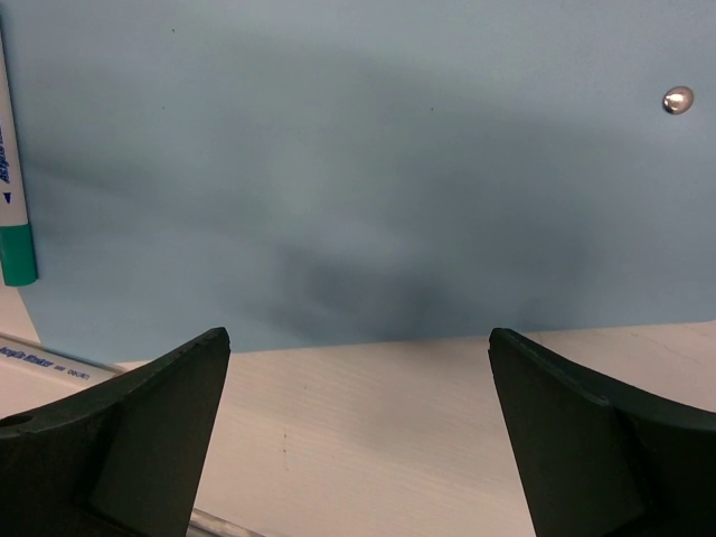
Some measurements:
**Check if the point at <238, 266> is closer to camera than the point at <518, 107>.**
No

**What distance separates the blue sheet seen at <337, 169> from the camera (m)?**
0.164 metres

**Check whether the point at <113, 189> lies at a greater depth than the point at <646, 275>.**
Yes

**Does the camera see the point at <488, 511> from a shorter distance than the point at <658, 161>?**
No

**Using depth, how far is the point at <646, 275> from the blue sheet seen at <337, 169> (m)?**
0.115 metres

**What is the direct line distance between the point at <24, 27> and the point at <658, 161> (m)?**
0.240 metres

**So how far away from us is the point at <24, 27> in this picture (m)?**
0.174 metres

